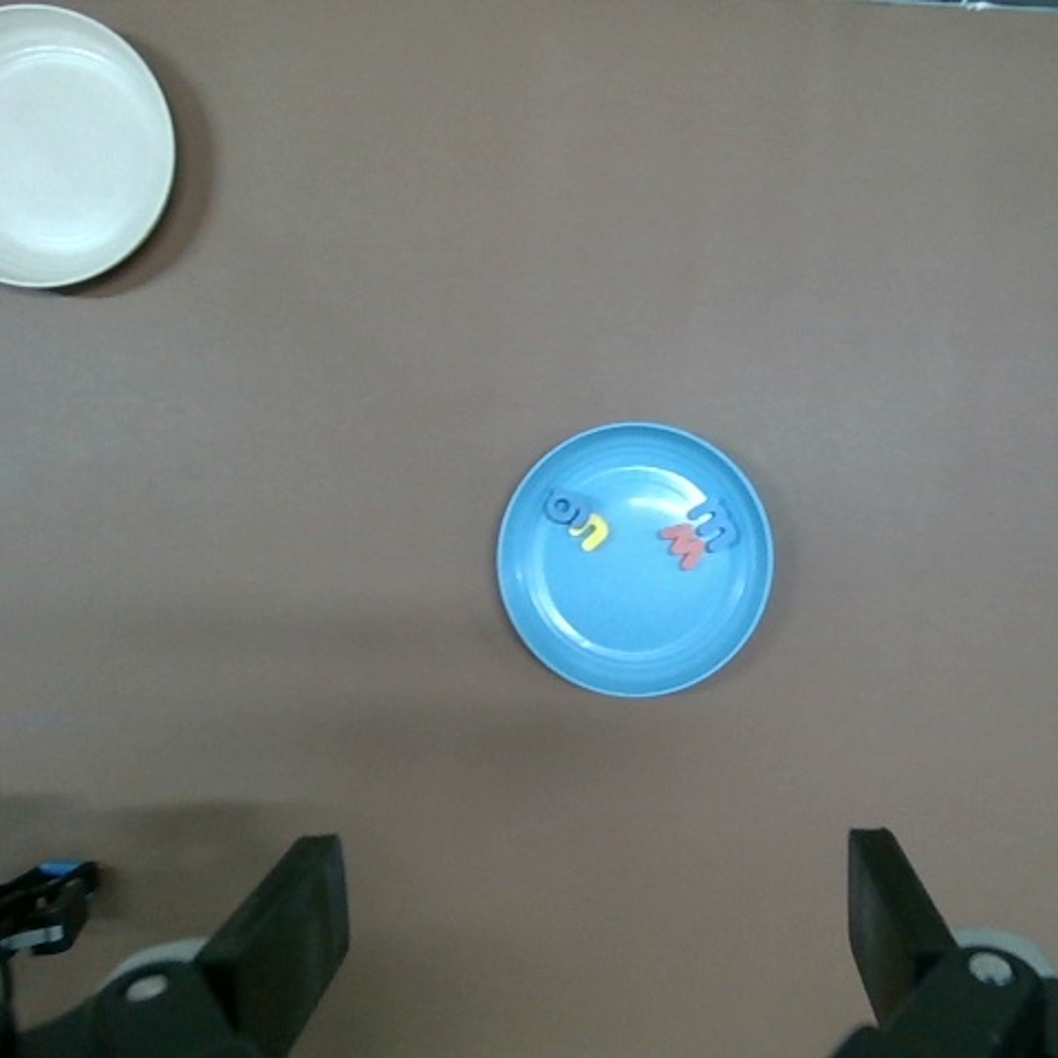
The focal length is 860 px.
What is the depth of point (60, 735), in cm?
64.0
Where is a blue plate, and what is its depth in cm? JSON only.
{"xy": [633, 538], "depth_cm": 63.0}
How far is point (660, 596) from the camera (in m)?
0.63
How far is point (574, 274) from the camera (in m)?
0.63
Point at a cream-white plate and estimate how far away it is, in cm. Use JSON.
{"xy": [60, 131], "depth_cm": 62.2}
